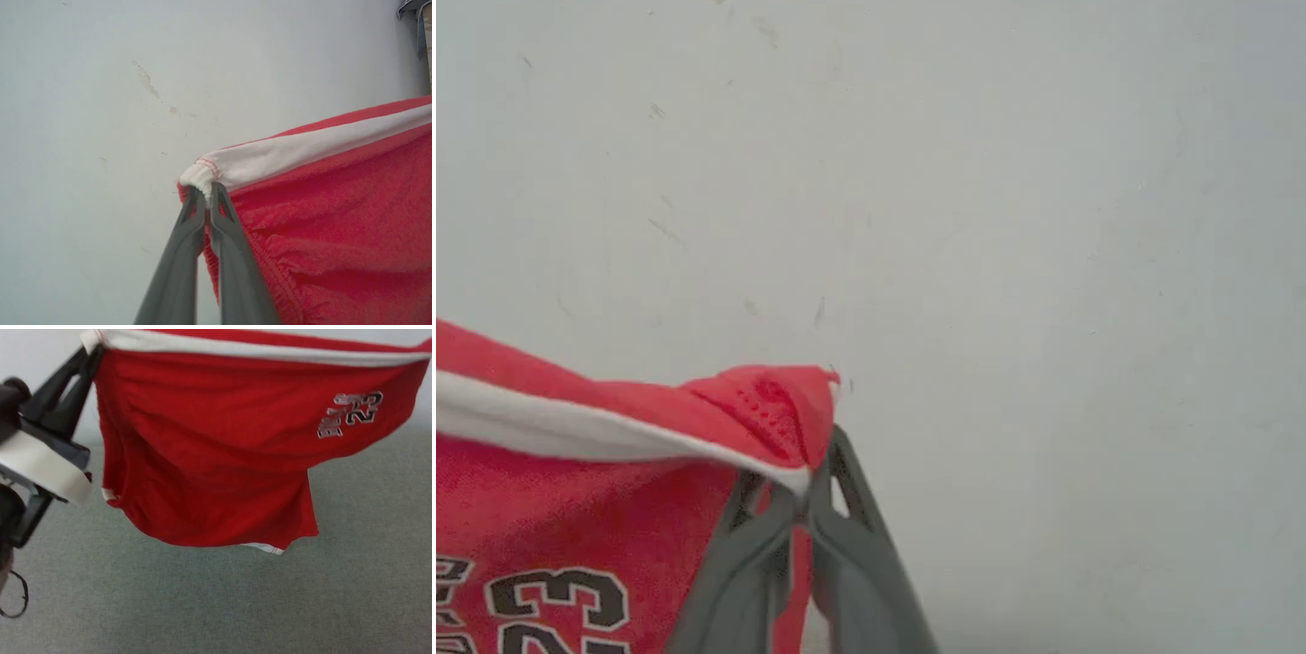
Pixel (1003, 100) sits 483 mm from the camera.
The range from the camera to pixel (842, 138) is 506 mm.
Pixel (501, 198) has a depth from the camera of 560 mm.
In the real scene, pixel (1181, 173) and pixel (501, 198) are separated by 581 mm, point to point.
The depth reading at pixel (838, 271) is 529 mm.
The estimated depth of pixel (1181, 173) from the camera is 475 mm.
